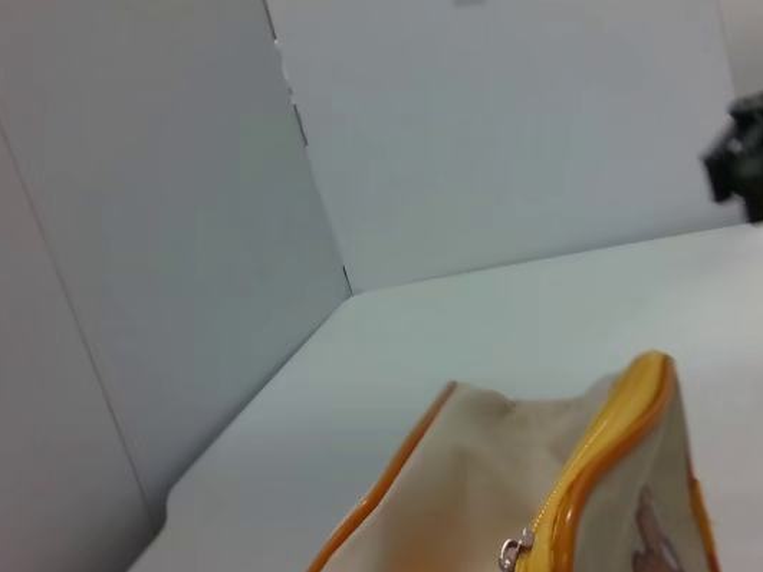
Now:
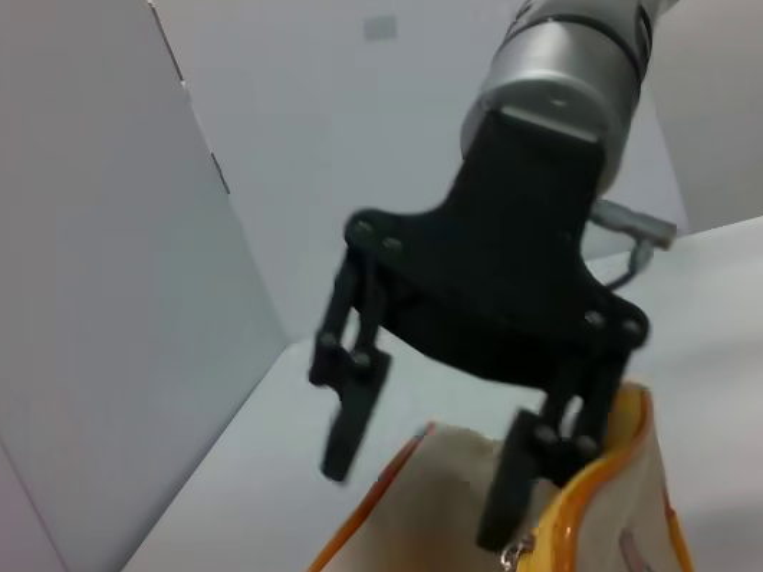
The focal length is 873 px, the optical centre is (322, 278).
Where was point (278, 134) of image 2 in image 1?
[359, 91]
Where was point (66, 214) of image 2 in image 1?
[158, 146]
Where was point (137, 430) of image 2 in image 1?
[205, 352]
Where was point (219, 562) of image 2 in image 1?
[272, 474]
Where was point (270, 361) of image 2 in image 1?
[332, 308]
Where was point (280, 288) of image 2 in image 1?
[348, 240]
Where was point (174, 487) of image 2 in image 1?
[235, 410]
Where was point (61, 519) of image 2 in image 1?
[133, 420]
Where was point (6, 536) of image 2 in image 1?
[85, 427]
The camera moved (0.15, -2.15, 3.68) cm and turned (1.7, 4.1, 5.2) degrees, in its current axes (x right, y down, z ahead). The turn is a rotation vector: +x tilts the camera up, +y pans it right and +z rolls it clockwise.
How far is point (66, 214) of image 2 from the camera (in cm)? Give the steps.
In image 1: (158, 146)
Lens distortion: small
With the camera's turn undone = (158, 146) rotated by (-1.7, -4.1, -5.2) degrees = (83, 189)
Disparity in y = 189 - 214 = -25 px
Pixels from centre = 189 - 278 = -89 px
Depth = (focal length * move down - pixels from centre * move ahead) / disparity = (873 * (-2.15) - (-89) * 3.68) / (-25) = (-1876.95 - (-327.52)) / (-25) = -1549.43 / (-25) = 62.0 cm
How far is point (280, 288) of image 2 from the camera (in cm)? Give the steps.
In image 1: (348, 240)
Lens distortion: small
With the camera's turn undone = (348, 240) rotated by (-1.7, -4.1, -5.2) degrees = (283, 267)
Disparity in y = 267 - 288 = -21 px
Pixels from centre = 267 - 278 = -11 px
Depth = (focal length * move down - pixels from centre * move ahead) / disparity = (873 * (-2.15) - (-11) * 3.68) / (-21) = (-1876.95 - (-40.48)) / (-21) = -1836.47 / (-21) = 87.5 cm
